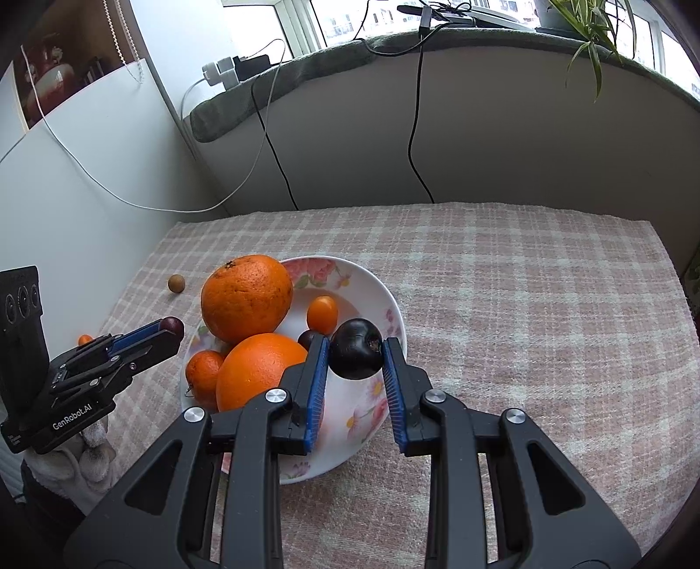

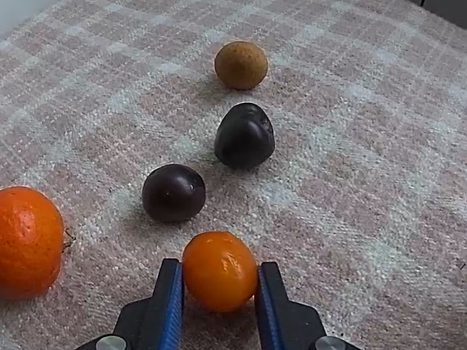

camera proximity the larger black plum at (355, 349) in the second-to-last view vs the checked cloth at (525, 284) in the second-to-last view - The larger black plum
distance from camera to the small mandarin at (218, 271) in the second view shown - 4.3 in
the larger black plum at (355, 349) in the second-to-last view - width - 0.9 in
